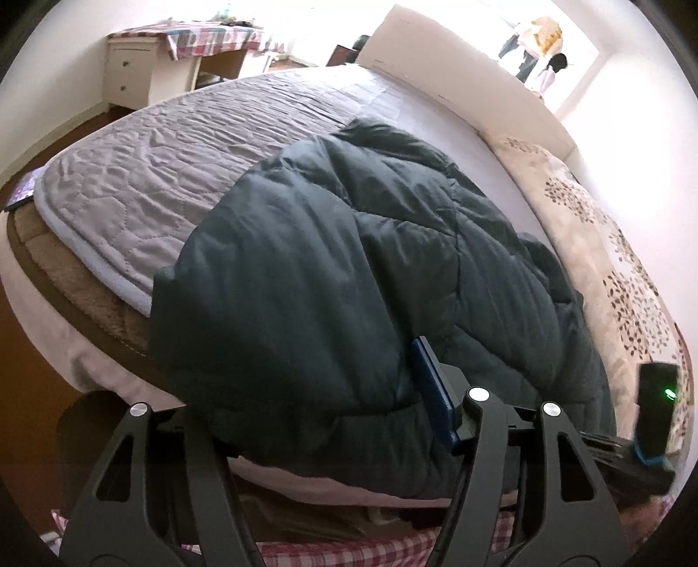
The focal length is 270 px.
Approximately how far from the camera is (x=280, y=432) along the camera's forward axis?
68 millimetres

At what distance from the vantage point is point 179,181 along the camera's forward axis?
19.8cm

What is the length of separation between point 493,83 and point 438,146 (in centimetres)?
142.1

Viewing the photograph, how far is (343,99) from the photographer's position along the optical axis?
0.571m

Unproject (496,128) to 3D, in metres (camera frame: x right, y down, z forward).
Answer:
(1.117, -1.132, 1.511)

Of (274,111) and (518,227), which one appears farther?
(518,227)

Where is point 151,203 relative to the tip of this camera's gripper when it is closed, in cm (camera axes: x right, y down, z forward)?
(-16.0, -9.8, 3.9)

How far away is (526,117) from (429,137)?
1523mm

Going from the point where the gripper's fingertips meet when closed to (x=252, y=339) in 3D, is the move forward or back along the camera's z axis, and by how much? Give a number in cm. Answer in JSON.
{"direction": "back", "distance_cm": 6.2}

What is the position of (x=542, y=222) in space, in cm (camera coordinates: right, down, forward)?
(76.0, -22.4, 80.8)

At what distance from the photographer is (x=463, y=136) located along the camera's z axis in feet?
3.522

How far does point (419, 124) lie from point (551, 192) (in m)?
0.703

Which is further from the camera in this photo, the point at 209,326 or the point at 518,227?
the point at 518,227

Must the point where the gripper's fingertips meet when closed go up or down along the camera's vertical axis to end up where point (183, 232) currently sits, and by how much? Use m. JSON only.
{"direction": "up", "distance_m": 0.071}

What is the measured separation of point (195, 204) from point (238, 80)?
0.470m

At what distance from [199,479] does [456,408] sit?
7.4 cm

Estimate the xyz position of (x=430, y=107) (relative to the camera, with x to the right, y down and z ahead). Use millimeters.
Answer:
(476, -977, 1219)

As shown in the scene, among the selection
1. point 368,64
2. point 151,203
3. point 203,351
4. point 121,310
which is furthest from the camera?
point 368,64

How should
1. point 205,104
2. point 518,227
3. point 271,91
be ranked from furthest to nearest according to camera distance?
point 518,227 > point 271,91 > point 205,104

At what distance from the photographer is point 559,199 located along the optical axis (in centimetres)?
84.2

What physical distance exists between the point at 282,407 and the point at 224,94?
508 millimetres

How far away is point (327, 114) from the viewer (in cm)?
44.4

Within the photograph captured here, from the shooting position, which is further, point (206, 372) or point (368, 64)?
point (368, 64)

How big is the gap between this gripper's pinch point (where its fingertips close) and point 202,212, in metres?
0.159

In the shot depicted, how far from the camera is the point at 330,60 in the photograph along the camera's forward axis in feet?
7.355

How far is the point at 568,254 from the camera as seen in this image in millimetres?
645

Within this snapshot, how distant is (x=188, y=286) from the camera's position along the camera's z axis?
0.068m
